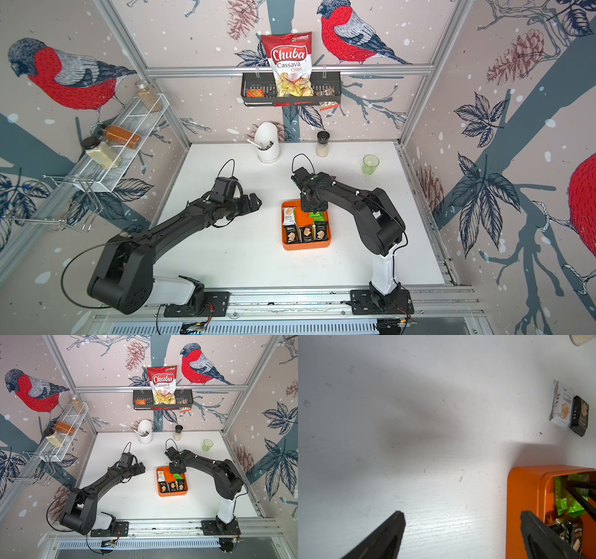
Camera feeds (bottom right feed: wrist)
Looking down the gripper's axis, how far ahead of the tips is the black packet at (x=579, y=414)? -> 22.4 cm
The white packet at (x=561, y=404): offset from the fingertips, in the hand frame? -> 20.2 cm to the right, 4.0 cm up, 20.3 cm forward
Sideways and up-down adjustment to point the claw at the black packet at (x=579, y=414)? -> 26.8 cm to the right, 1.5 cm up
